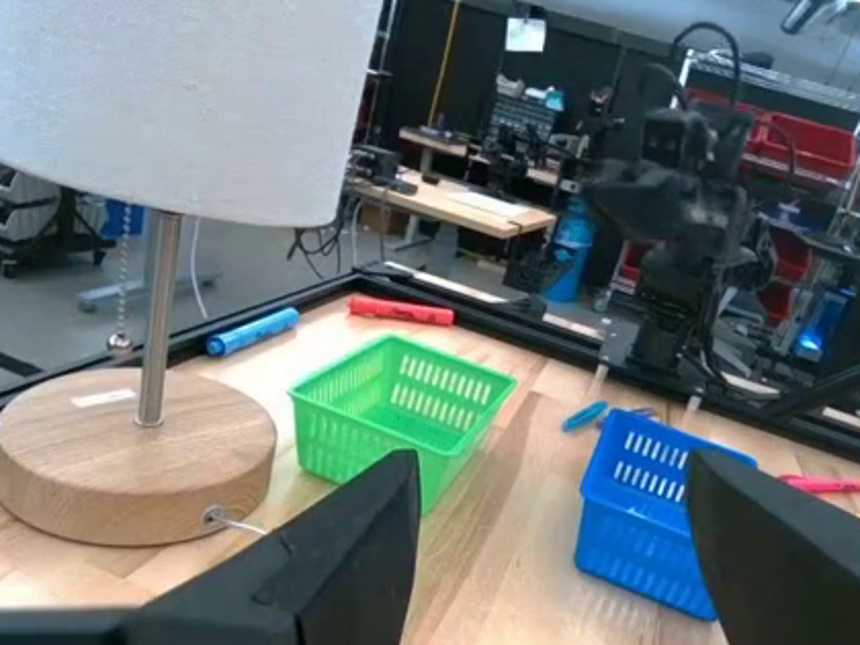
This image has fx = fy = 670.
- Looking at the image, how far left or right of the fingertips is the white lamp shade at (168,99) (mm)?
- Left by 142mm.
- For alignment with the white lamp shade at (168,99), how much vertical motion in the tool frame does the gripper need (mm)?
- Up by 67mm.
